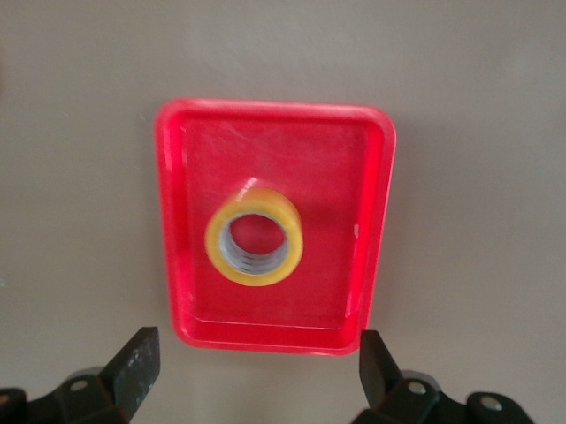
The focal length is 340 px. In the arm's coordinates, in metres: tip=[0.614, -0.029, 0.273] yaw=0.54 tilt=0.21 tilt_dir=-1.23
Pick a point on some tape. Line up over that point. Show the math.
Tape: pixel (254, 238)
Spot straight below the gripper: (283, 190)
Offset right in the picture: about -0.039 m
Offset up in the picture: about -0.065 m
Picture right, in the arm's axes = (cos(yaw), sin(yaw)) = (cos(0.54), sin(0.54)) = (0.858, 0.514)
Picture up, in the arm's axes = (-sin(yaw), cos(yaw)) = (-0.514, 0.858)
Move = offset right * picture right + offset up * picture up = -0.039 * (0.858, 0.514) + (-0.065) * (-0.514, 0.858) = (0.000, -0.076) m
Target = tip + move = (0.614, -0.029) + (0.000, -0.076) = (0.614, -0.105) m
Length of the move = sqrt(0.000^2 + (-0.076)^2) = 0.076 m
Already lined up (within 0.02 m)? 0.076 >= 0.02, so no
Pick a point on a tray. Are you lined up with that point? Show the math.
Tray: pixel (265, 107)
Spot straight below the gripper: (283, 190)
Offset right in the picture: about -0.018 m
Offset up in the picture: about 0.100 m
Picture right, in the arm's axes = (cos(yaw), sin(yaw)) = (cos(0.54), sin(0.54)) = (0.858, 0.514)
Picture up, in the arm's axes = (-sin(yaw), cos(yaw)) = (-0.514, 0.858)
Move = offset right * picture right + offset up * picture up = -0.018 * (0.858, 0.514) + 0.100 * (-0.514, 0.858) = (-0.067, 0.077) m
Target = tip + move = (0.614, -0.029) + (-0.067, 0.077) = (0.547, 0.048) m
Length of the move = sqrt((-0.067)^2 + 0.077^2) = 0.102 m
Lined up (within 0.02 m)? 0.102 >= 0.02, so no
